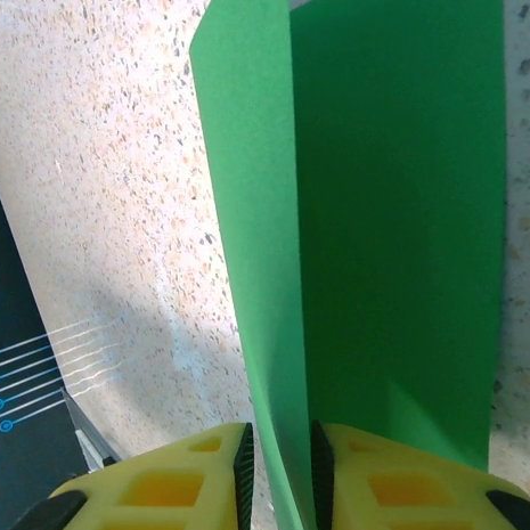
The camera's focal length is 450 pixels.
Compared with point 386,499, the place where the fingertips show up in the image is higher.
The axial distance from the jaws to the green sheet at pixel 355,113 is 3.0 cm.
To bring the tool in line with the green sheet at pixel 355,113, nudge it right.
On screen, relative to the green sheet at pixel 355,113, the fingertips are lower.
